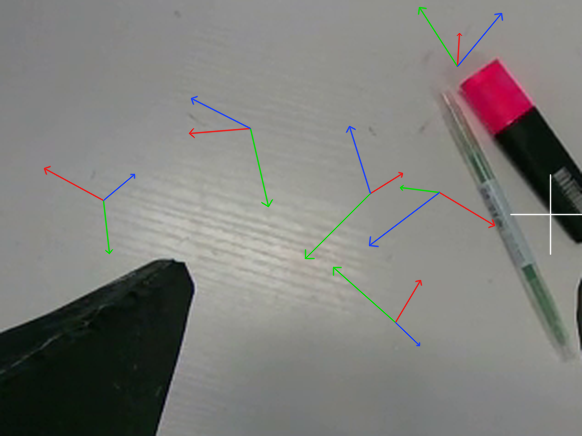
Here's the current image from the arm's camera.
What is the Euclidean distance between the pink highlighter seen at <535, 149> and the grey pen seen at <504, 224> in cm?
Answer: about 4.2 cm
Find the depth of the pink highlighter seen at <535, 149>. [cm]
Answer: about 35.2 cm
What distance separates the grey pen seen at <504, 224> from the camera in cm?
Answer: about 35.9 cm
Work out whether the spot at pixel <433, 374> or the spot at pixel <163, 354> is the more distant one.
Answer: the spot at pixel <433, 374>
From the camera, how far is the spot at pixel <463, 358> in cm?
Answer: about 35.5 cm
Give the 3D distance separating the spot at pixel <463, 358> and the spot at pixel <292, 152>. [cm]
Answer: about 13.5 cm
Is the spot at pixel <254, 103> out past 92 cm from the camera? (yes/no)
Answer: no
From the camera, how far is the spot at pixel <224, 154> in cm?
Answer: about 37.0 cm
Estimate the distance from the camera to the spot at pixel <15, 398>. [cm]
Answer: about 9.3 cm
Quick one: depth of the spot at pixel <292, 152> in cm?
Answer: about 37.0 cm
